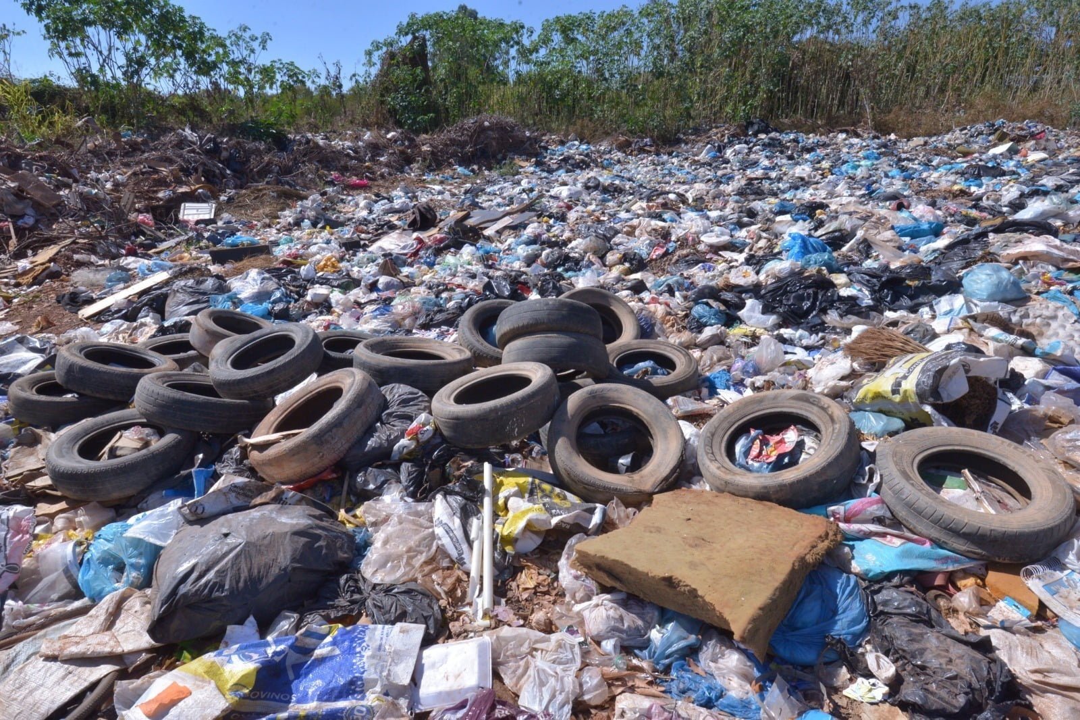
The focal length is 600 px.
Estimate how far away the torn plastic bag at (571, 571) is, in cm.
273.4
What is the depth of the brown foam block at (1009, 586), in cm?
256.8
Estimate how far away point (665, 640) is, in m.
2.424
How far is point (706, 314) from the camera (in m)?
5.445
